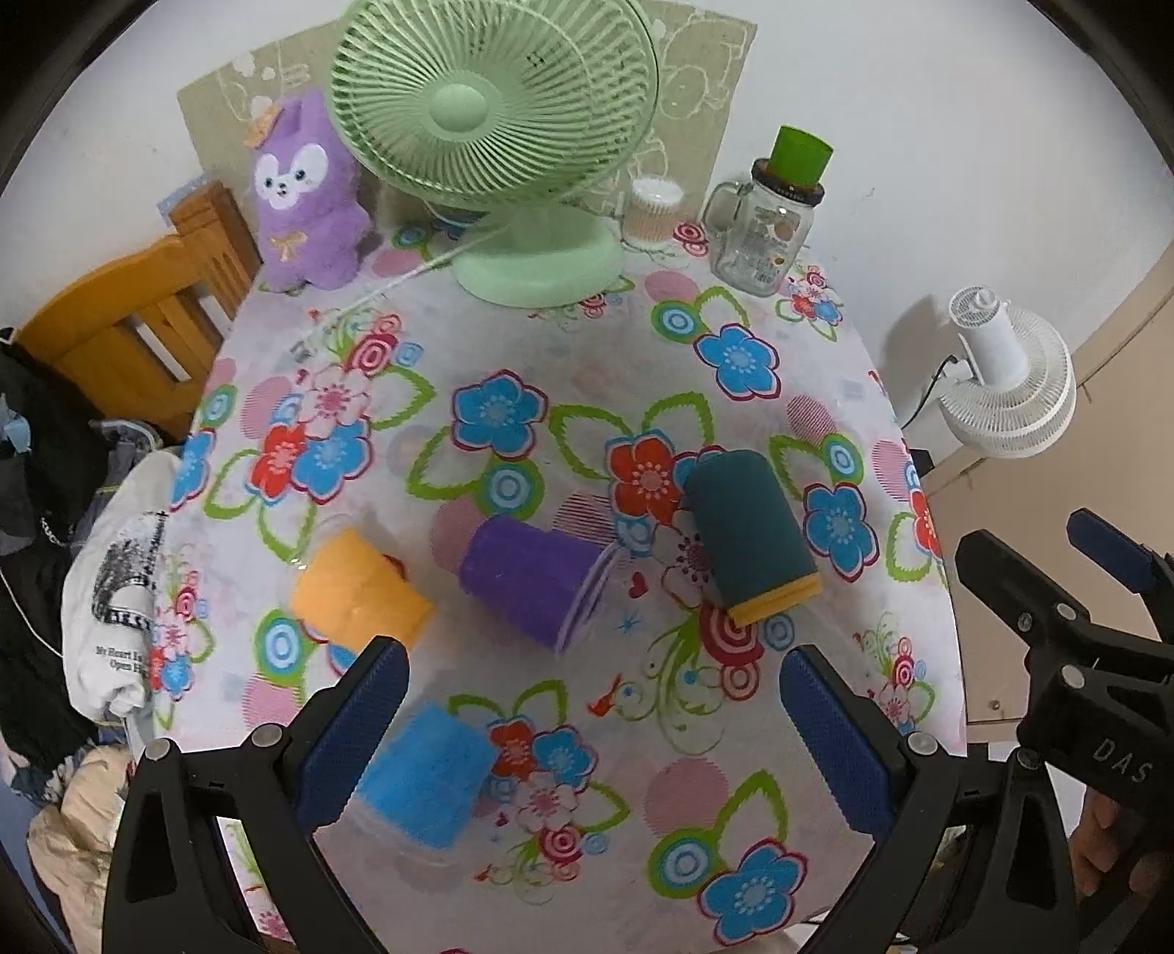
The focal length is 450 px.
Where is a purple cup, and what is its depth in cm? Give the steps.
Location: (544, 581)
Endpoints: (512, 624), (552, 530)
Size in the image = sqrt((552 - 512)^2 + (624 - 530)^2) = 102 px
Physical size: about 5.6 cm
Depth = focal length * physical size / size in the image = 450 * 5.6 / 102 = 24.7 cm
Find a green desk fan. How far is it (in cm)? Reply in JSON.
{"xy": [507, 127], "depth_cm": 18.4}
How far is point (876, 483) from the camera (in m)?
0.348
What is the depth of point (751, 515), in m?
0.271
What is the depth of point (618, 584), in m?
0.296
